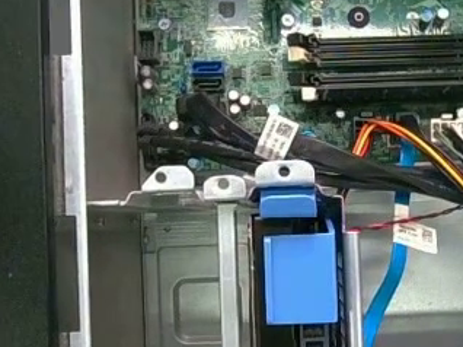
Seen from the camera, the blue block near (300, 267) lies at a depth of 17.1 cm.
Edge to edge, the blue block near (300, 267) spans 2.1 cm.
